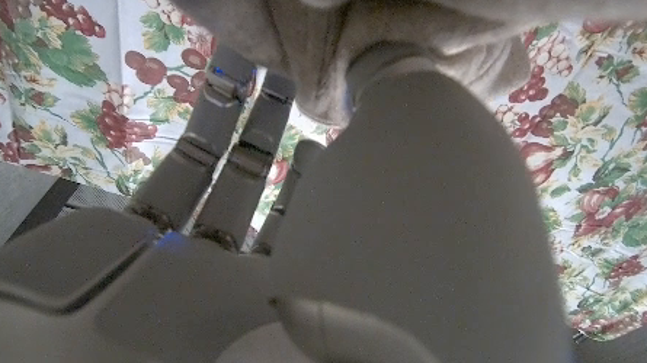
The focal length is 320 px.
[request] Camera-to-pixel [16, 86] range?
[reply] 48.0 cm
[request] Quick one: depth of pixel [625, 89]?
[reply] 52.9 cm
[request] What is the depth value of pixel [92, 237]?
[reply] 6.4 cm
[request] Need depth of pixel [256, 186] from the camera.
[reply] 11.8 cm
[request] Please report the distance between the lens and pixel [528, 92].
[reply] 53.6 cm
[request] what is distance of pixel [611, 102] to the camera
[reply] 54.0 cm
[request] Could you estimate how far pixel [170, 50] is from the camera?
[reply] 46.9 cm
